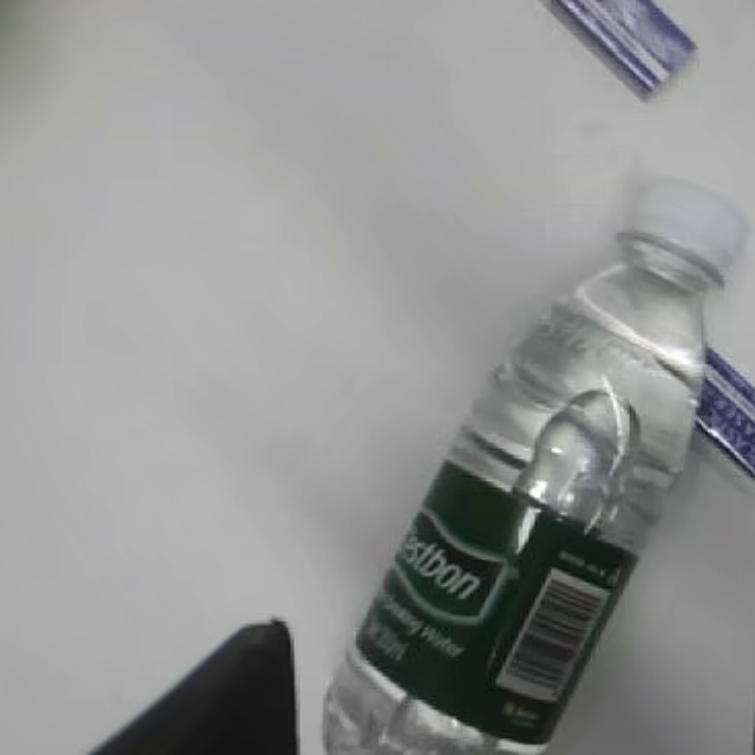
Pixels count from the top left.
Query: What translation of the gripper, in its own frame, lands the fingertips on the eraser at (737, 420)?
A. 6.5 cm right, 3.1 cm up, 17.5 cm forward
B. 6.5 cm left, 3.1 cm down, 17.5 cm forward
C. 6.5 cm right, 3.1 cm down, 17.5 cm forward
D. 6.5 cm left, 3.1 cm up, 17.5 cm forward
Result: C. 6.5 cm right, 3.1 cm down, 17.5 cm forward
